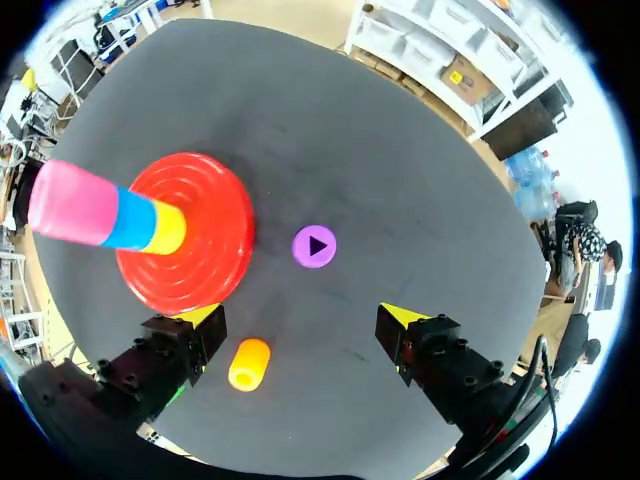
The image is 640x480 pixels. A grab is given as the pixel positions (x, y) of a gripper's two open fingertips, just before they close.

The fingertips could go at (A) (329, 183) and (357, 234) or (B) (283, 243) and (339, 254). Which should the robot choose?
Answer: B

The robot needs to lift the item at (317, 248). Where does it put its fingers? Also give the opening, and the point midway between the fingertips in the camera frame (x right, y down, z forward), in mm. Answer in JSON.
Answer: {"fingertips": [[296, 222], [326, 274]], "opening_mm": 52, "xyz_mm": [3, 12, 182]}

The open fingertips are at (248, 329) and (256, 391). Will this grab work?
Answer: Yes

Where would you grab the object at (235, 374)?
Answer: [[226, 350], [276, 371]]

